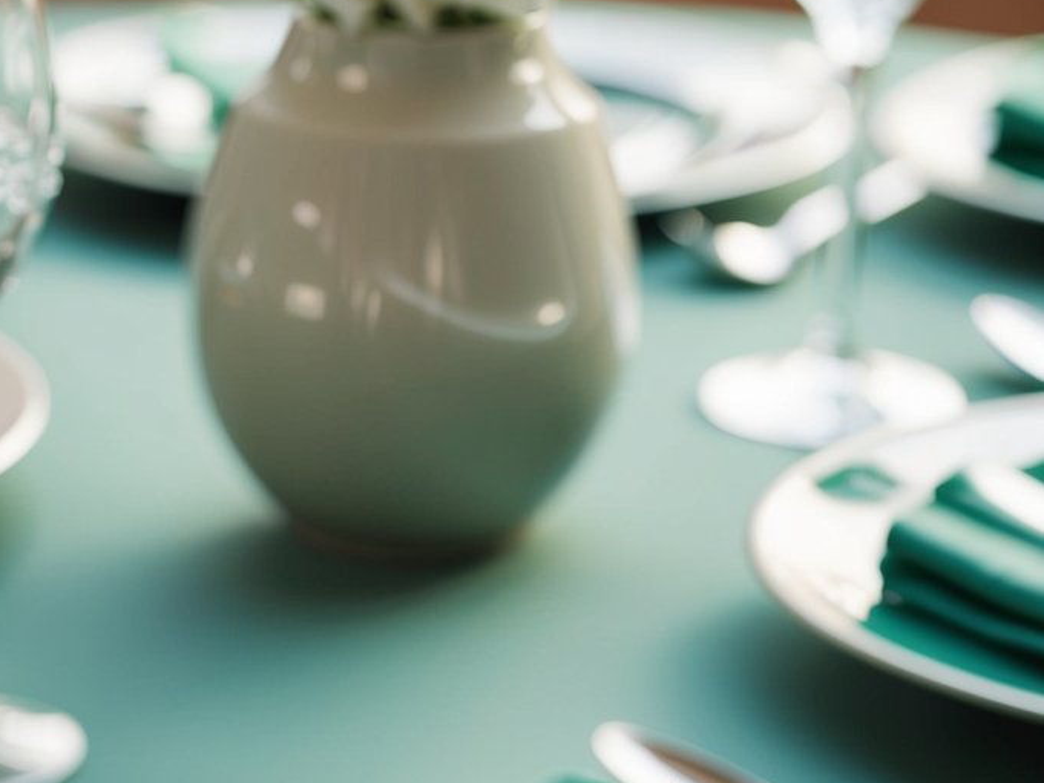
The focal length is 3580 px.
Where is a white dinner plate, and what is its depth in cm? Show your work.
Pixel: (636, 52)
Opposite edges: (60, 86), (843, 109)
Apparent size = √((843 - 60)² + (109 - 86)²) = 783 px
Actual size ≈ 29.7 cm
Depth = focal length · actual size / apparent size = 3580 · 29.7 / 783 = 135.8 cm
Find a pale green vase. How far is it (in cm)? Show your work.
Pixel: (413, 282)
Opposite edges: (402, 550), (428, 36)
Apparent size = √((428 - 402)² + (550 - 36)²) = 515 px
Actual size ≈ 13.9 cm
Depth = focal length · actual size / apparent size = 3580 · 13.9 / 515 = 96.6 cm
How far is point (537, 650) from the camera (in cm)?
94.3
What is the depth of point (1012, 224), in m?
1.283
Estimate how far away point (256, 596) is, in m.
0.977
